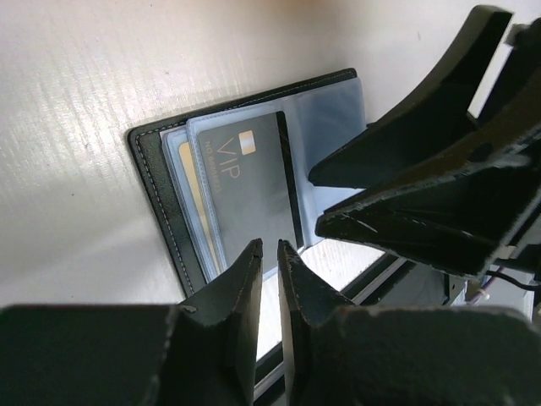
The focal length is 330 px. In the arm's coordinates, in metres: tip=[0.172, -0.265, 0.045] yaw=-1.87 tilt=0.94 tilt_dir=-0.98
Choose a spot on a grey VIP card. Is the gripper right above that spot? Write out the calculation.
Grey VIP card: at (247, 156)
Where the gripper would land: (232, 232)
Error right in the image ~ 0.009 m
Error up in the image ~ 0.038 m
Image right, in the arm's axes = (cos(yaw), sin(yaw)) = (cos(-1.87), sin(-1.87)) = (-0.295, -0.956)
Image up, in the arm's axes = (-sin(yaw), cos(yaw)) = (0.956, -0.295)
Move = error right * image right + error up * image up = 0.009 * (-0.295, -0.956) + 0.038 * (0.956, -0.295) = (0.034, -0.020) m
New position = tip + move = (0.172, -0.265) + (0.034, -0.020) = (0.206, -0.285) m
Length of the move = sqrt(0.034**2 + (-0.020)**2) = 0.039 m
Lined up (within 0.02 m)? 0.039 >= 0.02, so no
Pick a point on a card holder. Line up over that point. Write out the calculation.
Card holder: at (147, 139)
Where the gripper would land: (232, 232)
Error right in the image ~ -0.038 m
Error up in the image ~ 0.047 m
Image right, in the arm's axes = (cos(yaw), sin(yaw)) = (cos(-1.87), sin(-1.87)) = (-0.295, -0.956)
Image up, in the arm's axes = (-sin(yaw), cos(yaw)) = (0.956, -0.295)
Move = error right * image right + error up * image up = -0.038 * (-0.295, -0.956) + 0.047 * (0.956, -0.295) = (0.056, 0.022) m
New position = tip + move = (0.172, -0.265) + (0.056, 0.022) = (0.228, -0.243) m
Length of the move = sqrt(0.056**2 + 0.022**2) = 0.060 m
Lined up before the move (within 0.02 m)? 0.060 >= 0.02, so no
